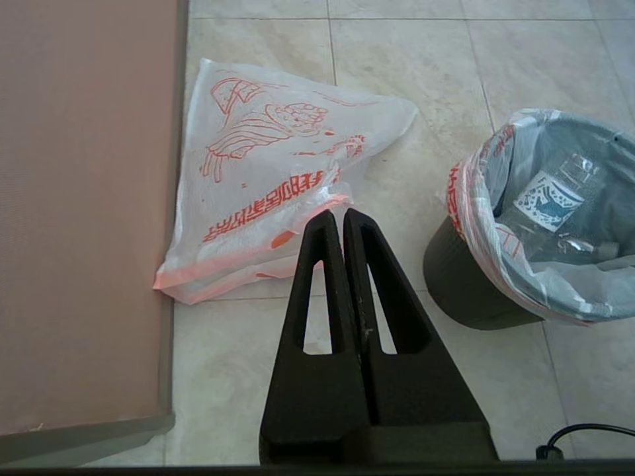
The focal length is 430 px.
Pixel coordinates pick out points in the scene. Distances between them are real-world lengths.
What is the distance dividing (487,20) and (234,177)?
79.1cm

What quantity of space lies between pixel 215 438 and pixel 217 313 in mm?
180

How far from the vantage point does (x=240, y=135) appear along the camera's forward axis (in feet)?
1.998

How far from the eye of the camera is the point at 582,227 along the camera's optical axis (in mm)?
596

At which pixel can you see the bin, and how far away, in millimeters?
(463, 281), 612 millimeters

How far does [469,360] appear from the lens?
708 millimetres

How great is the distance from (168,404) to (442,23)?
0.955 metres

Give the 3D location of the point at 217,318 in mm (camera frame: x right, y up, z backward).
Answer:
(-155, -125, -665)

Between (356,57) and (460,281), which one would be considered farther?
(356,57)

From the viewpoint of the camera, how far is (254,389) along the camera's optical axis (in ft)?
2.075

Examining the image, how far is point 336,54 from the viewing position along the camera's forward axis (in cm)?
92.0

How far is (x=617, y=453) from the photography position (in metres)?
0.682

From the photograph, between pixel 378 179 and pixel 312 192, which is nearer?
pixel 312 192

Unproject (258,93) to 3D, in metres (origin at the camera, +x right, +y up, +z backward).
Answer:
(-0.100, 0.243, -0.728)

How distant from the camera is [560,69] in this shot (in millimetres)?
977

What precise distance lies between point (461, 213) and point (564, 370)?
0.414 m

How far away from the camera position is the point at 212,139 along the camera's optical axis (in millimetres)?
652
